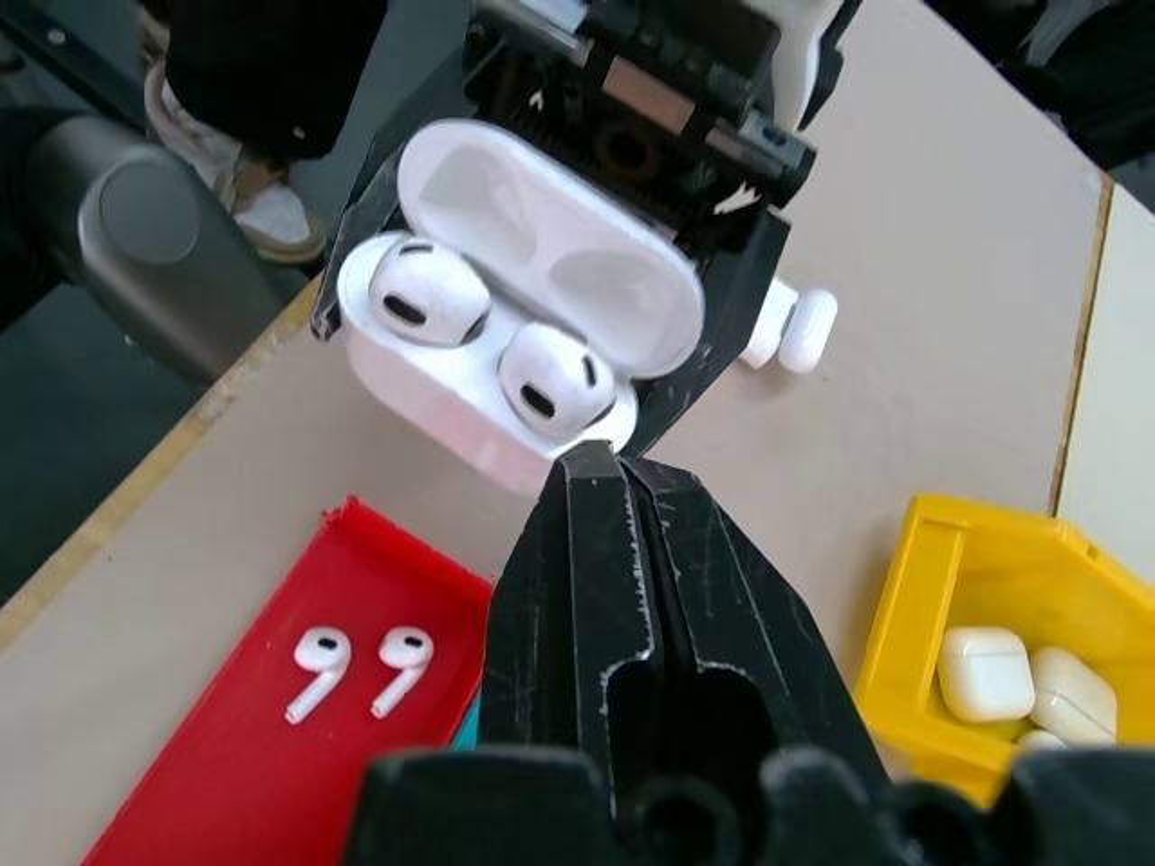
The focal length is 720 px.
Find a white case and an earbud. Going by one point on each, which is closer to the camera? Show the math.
White case: at (563, 257), depth ≈ 10.5 cm
Earbud: at (406, 648), depth ≈ 23.6 cm
Compare the depths: 10.5 < 23.6
Answer: white case
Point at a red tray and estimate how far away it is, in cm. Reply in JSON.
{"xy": [246, 789], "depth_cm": 21.4}
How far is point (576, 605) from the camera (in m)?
0.062
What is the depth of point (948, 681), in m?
0.323
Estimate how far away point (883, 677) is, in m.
0.291
